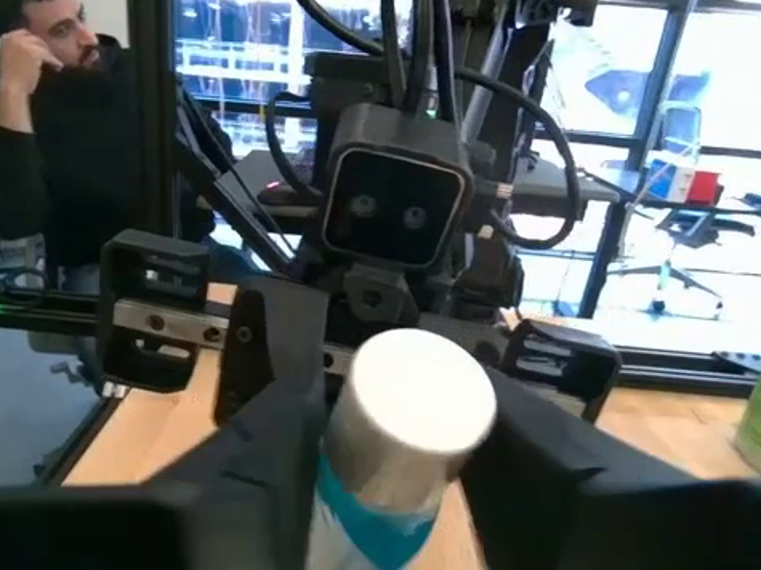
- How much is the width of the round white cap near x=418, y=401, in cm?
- About 2 centimeters, judging by the image.
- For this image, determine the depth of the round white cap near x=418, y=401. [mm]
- About 80 millimeters from the camera.
